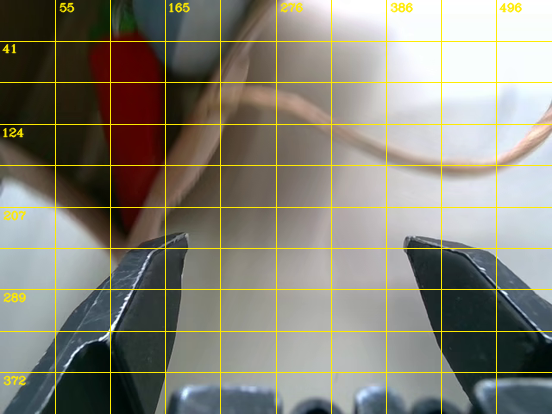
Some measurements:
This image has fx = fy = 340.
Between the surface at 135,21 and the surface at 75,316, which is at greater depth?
The surface at 135,21.
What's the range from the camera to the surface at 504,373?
Approx. 6.4 centimetres.
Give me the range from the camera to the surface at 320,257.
Approx. 13.4 centimetres.
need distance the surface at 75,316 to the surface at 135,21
Approx. 14.0 centimetres.
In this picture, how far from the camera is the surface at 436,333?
Approx. 8.6 centimetres.
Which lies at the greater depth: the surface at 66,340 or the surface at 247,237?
The surface at 247,237.
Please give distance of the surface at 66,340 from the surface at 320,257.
Approx. 9.5 centimetres.
